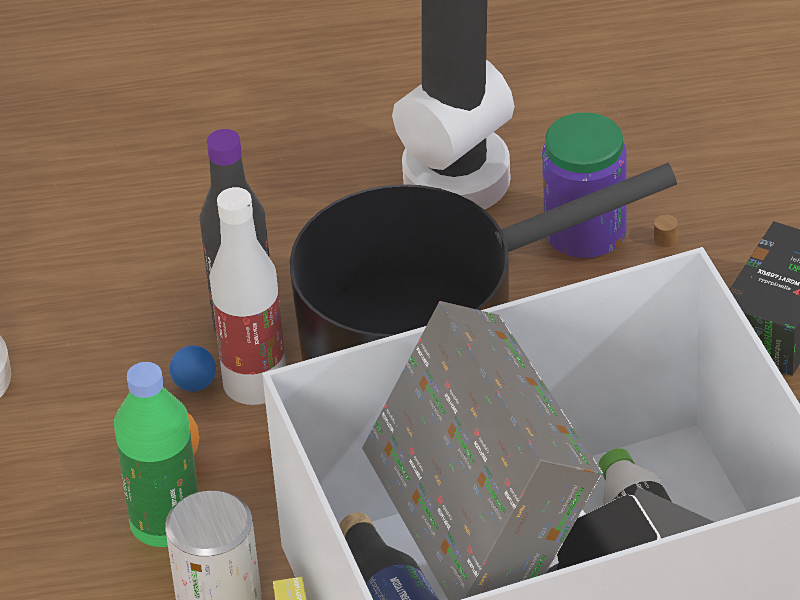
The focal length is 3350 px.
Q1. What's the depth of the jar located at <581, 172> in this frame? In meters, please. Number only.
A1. 3.12

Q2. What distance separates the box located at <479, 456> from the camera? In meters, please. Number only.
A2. 2.69

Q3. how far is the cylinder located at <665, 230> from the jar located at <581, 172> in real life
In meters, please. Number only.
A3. 0.12

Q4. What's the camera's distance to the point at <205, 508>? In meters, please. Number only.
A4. 2.85

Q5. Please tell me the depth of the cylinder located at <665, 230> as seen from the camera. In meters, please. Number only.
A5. 3.19

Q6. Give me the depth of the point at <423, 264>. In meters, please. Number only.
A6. 3.18

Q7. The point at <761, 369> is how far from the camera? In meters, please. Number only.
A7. 2.81

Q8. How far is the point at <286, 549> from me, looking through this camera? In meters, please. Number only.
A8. 2.94

